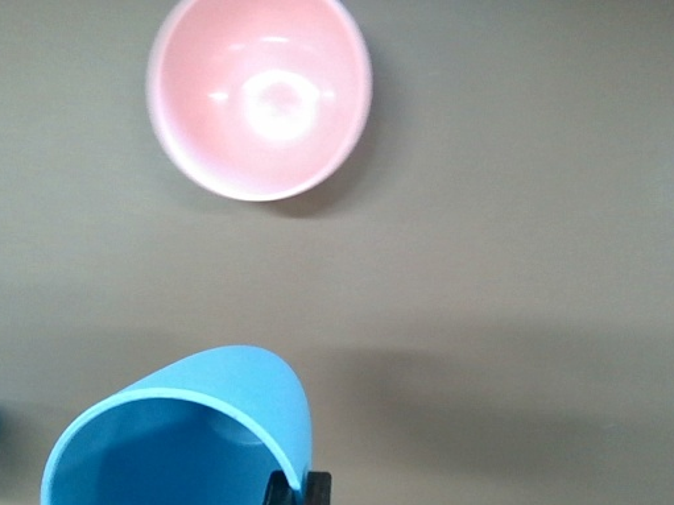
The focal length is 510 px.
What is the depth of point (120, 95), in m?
0.370
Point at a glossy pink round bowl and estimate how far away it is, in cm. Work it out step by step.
Pixel: (259, 85)
Opposite edges: (148, 100), (369, 100)
Size in the image = 369 − 148 = 221 px
Actual size ≈ 13.6 cm
Distance = focal length × actual size ÷ size in the image = 510 × 13.6 ÷ 221 = 31.4 cm
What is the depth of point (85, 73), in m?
0.369
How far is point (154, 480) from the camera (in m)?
0.200
